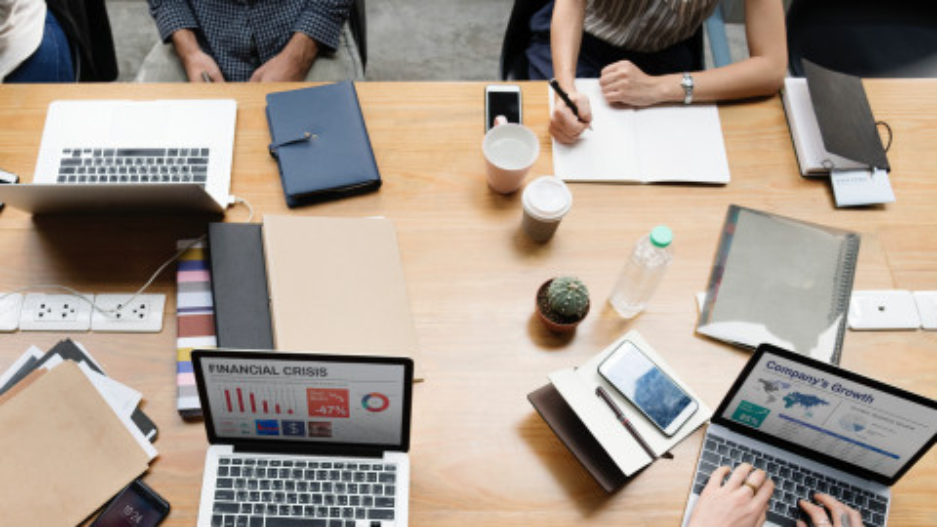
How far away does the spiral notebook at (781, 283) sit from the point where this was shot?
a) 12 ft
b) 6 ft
b
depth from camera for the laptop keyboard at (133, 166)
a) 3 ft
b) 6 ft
b
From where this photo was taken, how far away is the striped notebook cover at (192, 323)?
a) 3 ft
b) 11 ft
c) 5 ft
c
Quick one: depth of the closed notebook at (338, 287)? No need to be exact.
6 ft
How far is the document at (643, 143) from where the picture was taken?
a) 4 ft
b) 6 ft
b
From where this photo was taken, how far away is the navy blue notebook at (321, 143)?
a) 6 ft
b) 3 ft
a
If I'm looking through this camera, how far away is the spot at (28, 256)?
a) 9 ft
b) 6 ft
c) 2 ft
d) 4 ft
b
